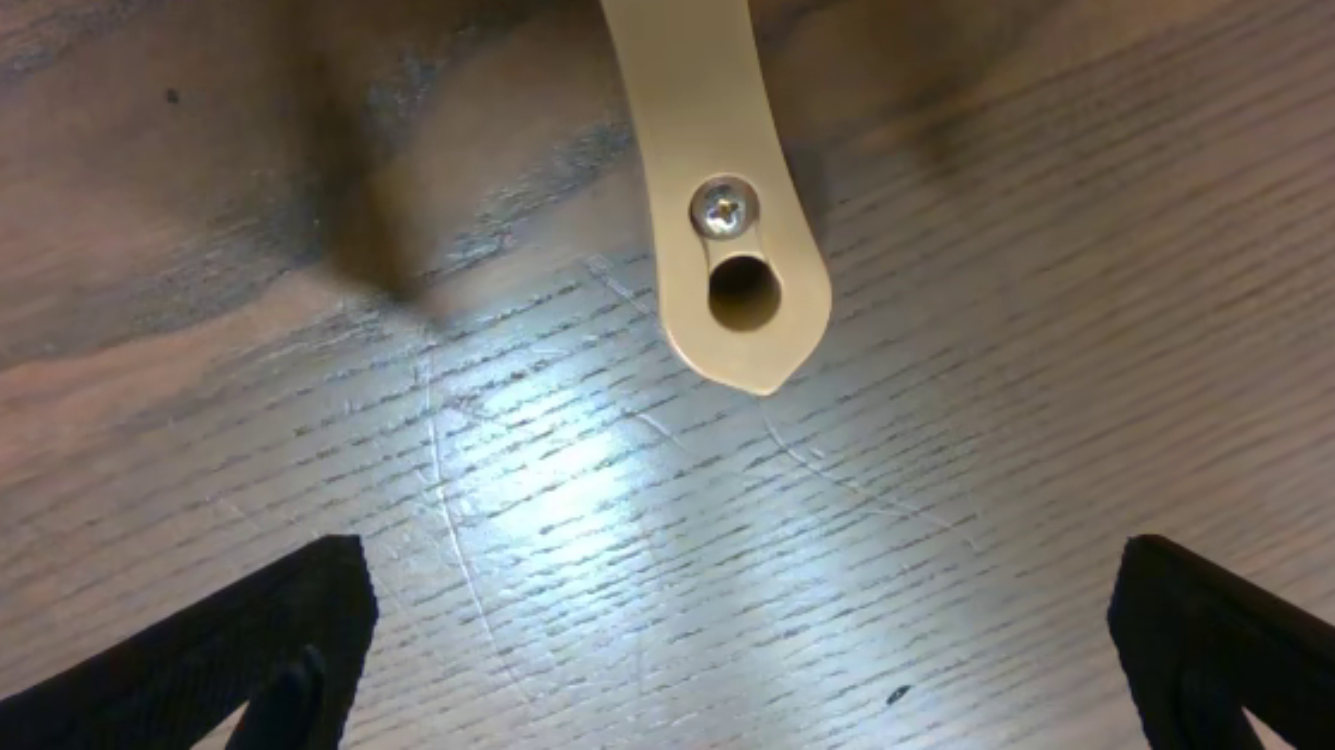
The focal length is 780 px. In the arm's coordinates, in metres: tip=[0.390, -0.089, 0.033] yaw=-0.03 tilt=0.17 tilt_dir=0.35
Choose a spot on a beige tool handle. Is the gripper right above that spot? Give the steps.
Beige tool handle: at (698, 104)
Going straight down, the gripper lands at: (696, 425)
Error right in the picture: about -0.001 m
Error up in the picture: about 0.056 m
Picture right, in the arm's axes = (cos(yaw), sin(yaw)) = (cos(-0.03), sin(-0.03)) = (1.000, -0.030)
Picture up, in the arm's axes = (-sin(yaw), cos(yaw)) = (0.030, 1.000)
Move = error right * picture right + error up * picture up = -0.001 * (1.000, -0.030) + 0.056 * (0.030, 1.000) = (0.001, 0.056) m
Goal = tip + move = (0.390, -0.089) + (0.001, 0.056) = (0.391, -0.033) m
Length of the move = sqrt(0.001^2 + 0.056^2) = 0.056 m
Lined up (within 0.02 m)? 0.056 >= 0.02, so no
